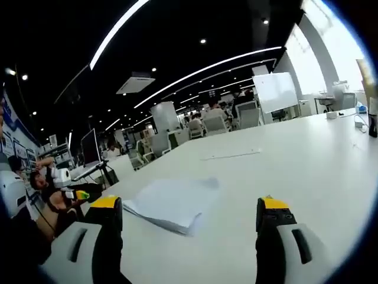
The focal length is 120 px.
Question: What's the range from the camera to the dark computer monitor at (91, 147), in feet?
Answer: 2.3 ft

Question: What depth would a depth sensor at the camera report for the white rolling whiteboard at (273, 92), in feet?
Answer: 4.9 ft

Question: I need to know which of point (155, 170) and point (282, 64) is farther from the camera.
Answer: Point (282, 64)

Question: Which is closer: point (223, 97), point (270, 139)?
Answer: Point (270, 139)

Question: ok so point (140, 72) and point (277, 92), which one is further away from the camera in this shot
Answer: Point (140, 72)

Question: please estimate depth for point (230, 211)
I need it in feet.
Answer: 0.8 ft

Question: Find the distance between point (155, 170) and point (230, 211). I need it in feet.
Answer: 1.8 ft

